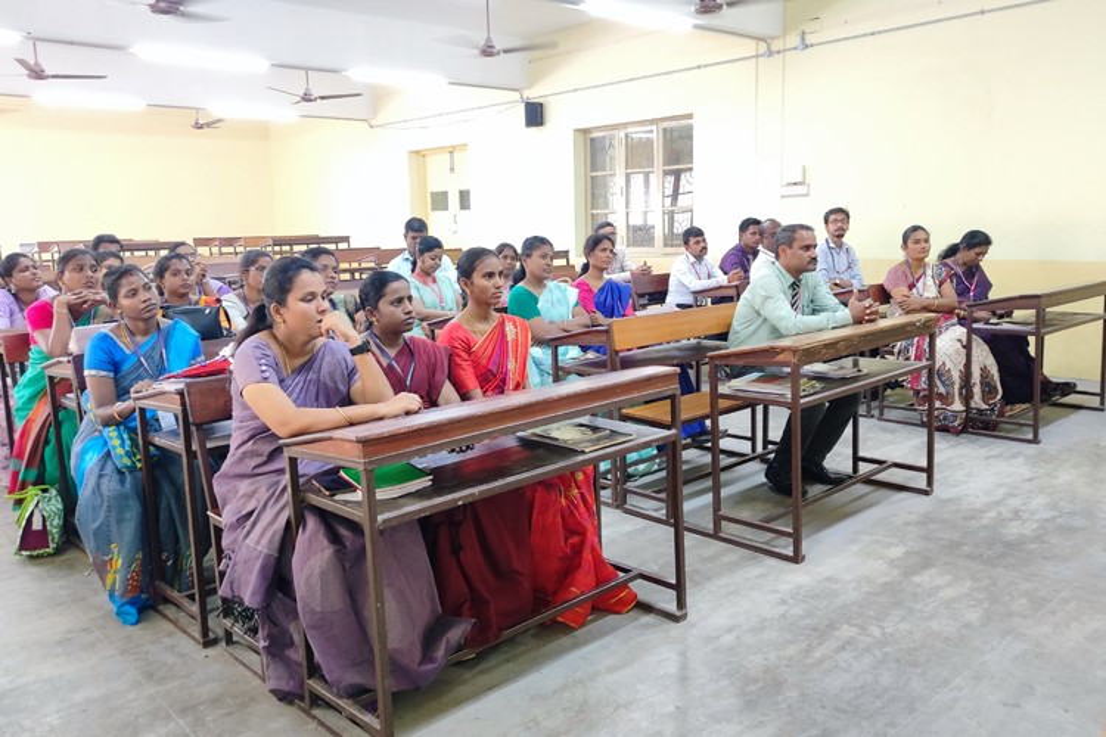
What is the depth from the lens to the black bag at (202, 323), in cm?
369.7
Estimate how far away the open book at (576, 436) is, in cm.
247.7
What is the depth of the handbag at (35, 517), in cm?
332.2
